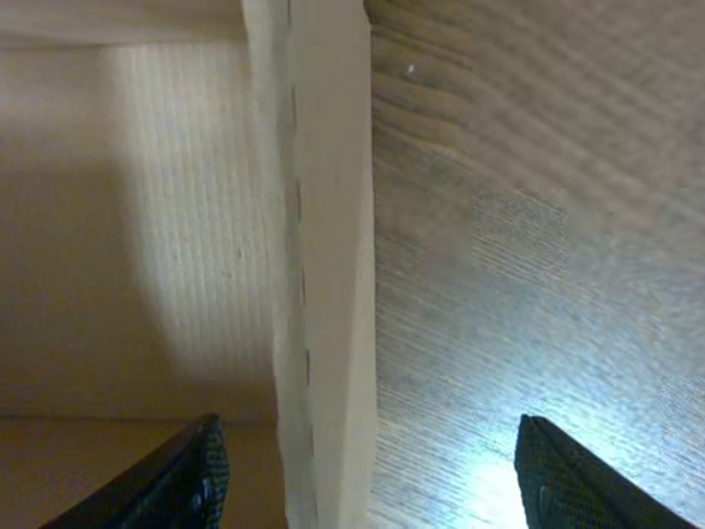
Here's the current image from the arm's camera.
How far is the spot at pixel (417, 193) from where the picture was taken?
0.150 meters
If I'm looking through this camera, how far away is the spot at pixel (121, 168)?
0.161 meters
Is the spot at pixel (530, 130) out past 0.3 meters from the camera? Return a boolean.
false
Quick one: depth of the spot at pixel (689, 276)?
0.146 meters
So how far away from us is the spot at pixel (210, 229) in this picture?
0.162 meters
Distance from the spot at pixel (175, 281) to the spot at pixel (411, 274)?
0.082 meters
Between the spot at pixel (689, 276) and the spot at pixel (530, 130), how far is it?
0.070 meters
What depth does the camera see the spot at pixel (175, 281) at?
0.169 meters
